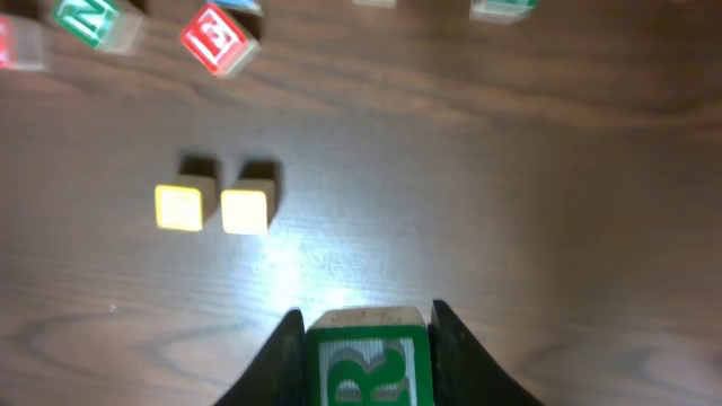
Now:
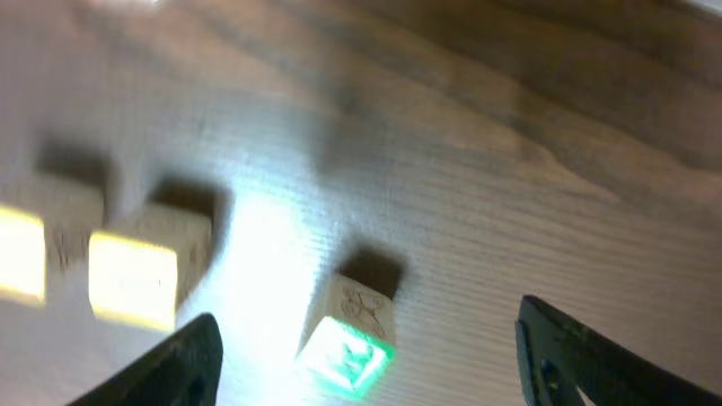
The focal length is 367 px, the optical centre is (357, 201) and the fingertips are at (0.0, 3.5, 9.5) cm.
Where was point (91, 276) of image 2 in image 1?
[224, 214]
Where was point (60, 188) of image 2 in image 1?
[195, 179]
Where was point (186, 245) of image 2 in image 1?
[267, 190]
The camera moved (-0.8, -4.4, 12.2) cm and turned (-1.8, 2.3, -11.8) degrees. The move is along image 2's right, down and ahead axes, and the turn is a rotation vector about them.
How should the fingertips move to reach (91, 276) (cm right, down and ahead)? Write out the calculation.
In image 1: (224, 214)
Lens distortion: small
With the camera's turn undone = (224, 214) rotated by (1.8, -2.3, 11.8) degrees = (208, 173)
Shift in x = 208 - 91 = 117 px
Pixels from centre = 208 - 357 = -149 px
Depth = (focal length × move right - pixels from centre × move ahead) / shift = (367 × (-0.8) - (-149) × 12.2) / 117 = (-293.6 - (-1817.8)) / 117 = 1524.2 / 117 = 13.0 cm
Right of the camera = (x - centre x) × depth / focal length = (91 - 357) × 13.0 / 367 = -9.4 cm
Down from the camera = (y - centre y) × depth / focal length = (276 - 201) × 13.0 / 367 = 2.7 cm
Offset = (right, down, depth) - fingertips = (-9.4, 2.7, 13.0) - (0.0, 3.5, 9.5) = (-9.4, -0.8, 3.5) cm
Would closing now pinch that exact spot? no
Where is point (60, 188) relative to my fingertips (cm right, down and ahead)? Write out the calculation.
In image 1: (195, 179)
Lens distortion: small
With the camera's turn undone = (195, 179) rotated by (1.8, -2.3, 11.8) degrees = (186, 132)
Shift in x = 186 - 60 = 126 px
Pixels from centre = 186 - 357 = -171 px
Depth = (focal length × move right - pixels from centre × move ahead) / shift = (367 × (-0.8) - (-171) × 12.2) / 126 = (-293.6 - (-2086.2)) / 126 = 1792.6 / 126 = 14.2 cm
Right of the camera = (x - centre x) × depth / focal length = (60 - 357) × 14.2 / 367 = -11.5 cm
Down from the camera = (y - centre y) × depth / focal length = (188 - 201) × 14.2 / 367 = -0.5 cm
Offset = (right, down, depth) - fingertips = (-11.5, -0.5, 14.2) - (0.0, 3.5, 9.5) = (-11.5, -4.0, 4.7) cm
Would closing now pinch that exact spot? no
